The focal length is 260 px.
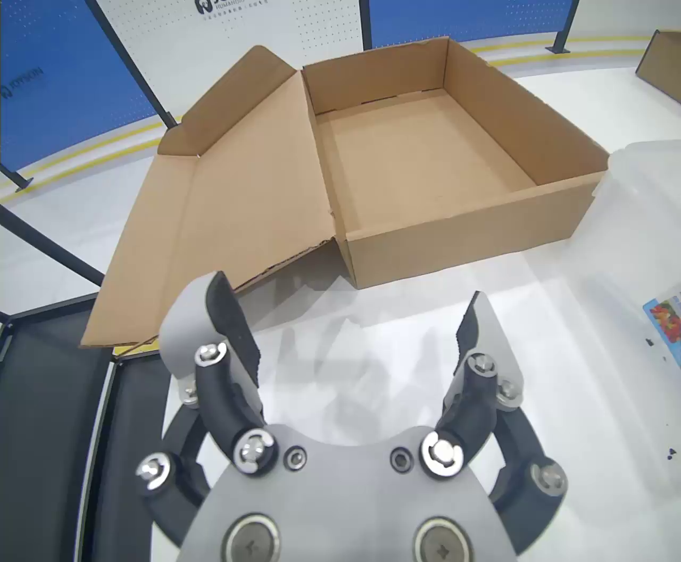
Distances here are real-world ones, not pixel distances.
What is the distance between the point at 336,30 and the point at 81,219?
153.1 centimetres

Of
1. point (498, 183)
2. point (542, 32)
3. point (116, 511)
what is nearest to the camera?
point (498, 183)

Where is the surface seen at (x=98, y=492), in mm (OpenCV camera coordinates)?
(-312, 287, 313)

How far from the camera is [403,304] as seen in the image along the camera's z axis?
8.27 inches

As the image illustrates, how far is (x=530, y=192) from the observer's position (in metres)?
0.163

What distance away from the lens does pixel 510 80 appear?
24.1 centimetres

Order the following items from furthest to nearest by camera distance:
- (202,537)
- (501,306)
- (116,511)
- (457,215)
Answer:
(116,511) > (501,306) > (457,215) > (202,537)

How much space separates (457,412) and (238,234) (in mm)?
217

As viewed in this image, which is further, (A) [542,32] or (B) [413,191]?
(A) [542,32]

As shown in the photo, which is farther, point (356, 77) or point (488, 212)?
point (356, 77)

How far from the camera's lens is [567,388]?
0.513 feet

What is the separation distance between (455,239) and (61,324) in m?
0.688

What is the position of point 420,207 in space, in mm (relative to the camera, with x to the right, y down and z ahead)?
(95, -77, 257)

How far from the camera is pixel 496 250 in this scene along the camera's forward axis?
0.209m

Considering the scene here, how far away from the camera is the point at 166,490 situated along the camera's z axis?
6.4 centimetres

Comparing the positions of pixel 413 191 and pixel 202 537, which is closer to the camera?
pixel 202 537

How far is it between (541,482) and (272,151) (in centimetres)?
29.8

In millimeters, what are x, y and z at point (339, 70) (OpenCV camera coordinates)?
(17, -284, 328)

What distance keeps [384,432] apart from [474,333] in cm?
10.8

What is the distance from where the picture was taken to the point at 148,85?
3.945ft

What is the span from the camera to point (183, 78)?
1.230 m

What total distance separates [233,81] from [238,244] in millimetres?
248

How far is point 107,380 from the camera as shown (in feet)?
1.300
